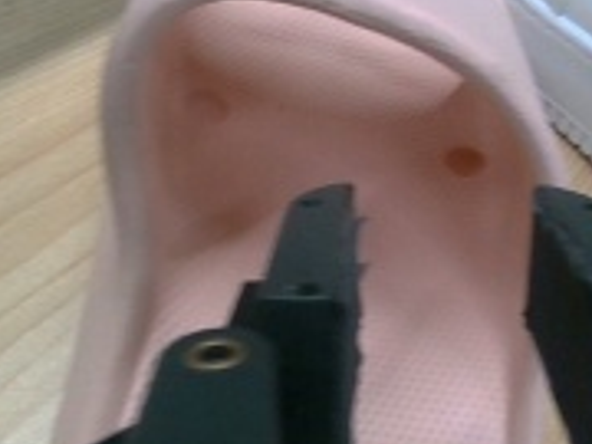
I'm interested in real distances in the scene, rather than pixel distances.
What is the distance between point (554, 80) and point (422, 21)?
0.398 ft

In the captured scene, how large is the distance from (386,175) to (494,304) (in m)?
0.04

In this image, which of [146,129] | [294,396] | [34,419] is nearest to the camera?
[294,396]

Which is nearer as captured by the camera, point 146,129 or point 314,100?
point 146,129

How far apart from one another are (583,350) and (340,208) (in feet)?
0.14

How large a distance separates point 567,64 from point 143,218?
0.428 ft

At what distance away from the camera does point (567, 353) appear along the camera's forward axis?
3.44 inches

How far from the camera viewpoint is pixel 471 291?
0.533 ft

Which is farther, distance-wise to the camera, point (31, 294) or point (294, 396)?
point (31, 294)

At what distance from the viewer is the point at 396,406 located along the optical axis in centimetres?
15.6

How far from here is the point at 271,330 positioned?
82 millimetres

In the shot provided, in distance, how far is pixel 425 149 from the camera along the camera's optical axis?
0.17m

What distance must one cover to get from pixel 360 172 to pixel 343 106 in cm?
1.6

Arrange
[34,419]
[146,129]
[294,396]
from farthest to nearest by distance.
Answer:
[34,419]
[146,129]
[294,396]

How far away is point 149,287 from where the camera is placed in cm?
16.1

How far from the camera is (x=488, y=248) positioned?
0.16m

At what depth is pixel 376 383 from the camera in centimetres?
15.9

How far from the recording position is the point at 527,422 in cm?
14.9

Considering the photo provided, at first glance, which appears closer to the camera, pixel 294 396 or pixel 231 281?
pixel 294 396

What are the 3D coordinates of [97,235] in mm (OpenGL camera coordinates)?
(-47, -3, -179)

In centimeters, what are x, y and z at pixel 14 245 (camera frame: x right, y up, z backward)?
(-6.4, -0.6, -17.6)

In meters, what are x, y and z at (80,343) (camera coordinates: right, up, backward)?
(-0.046, -0.027, -0.163)
